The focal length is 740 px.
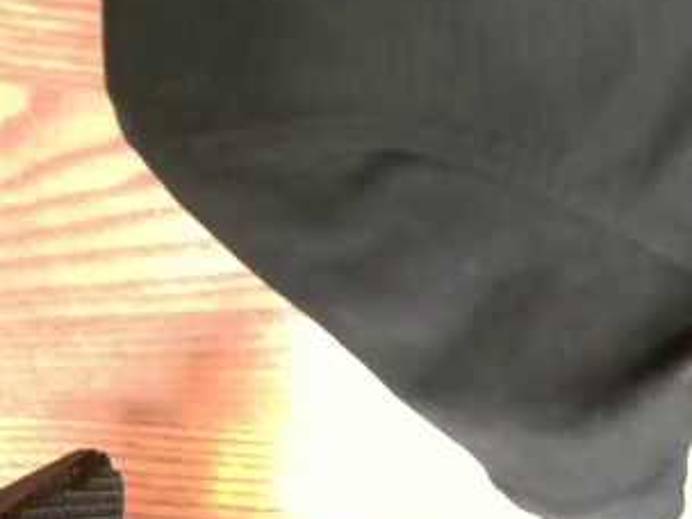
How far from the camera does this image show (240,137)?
7.70 inches

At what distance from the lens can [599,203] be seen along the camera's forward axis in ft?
0.642

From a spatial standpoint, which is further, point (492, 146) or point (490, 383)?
point (490, 383)

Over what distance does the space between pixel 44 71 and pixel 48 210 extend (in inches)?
1.62

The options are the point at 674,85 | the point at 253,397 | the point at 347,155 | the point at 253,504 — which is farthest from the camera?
the point at 253,504

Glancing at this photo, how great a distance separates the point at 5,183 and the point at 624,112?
0.537 ft

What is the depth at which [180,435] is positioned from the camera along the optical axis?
0.268 meters

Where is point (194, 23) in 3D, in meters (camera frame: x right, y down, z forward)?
(-0.034, -0.055, 0.178)

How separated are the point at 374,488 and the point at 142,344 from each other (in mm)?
99

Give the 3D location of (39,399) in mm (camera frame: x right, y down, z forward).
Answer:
(-98, 45, 262)

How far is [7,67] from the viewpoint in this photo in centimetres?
19.2

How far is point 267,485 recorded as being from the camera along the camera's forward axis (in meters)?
0.281

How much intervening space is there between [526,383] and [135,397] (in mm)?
128

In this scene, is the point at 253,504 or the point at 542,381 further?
the point at 253,504

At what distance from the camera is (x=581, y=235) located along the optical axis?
0.662ft

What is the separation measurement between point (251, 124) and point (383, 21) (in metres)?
0.043

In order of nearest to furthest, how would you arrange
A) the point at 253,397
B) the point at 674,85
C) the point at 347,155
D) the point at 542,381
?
the point at 674,85 → the point at 347,155 → the point at 542,381 → the point at 253,397

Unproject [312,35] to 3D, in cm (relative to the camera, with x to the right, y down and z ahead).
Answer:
(-0.7, -5.3, 17.8)

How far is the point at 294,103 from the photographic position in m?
0.189

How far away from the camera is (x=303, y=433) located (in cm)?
26.2

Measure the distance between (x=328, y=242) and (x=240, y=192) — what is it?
0.090ft

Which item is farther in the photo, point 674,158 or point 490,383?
point 490,383

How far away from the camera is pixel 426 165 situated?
0.195 meters
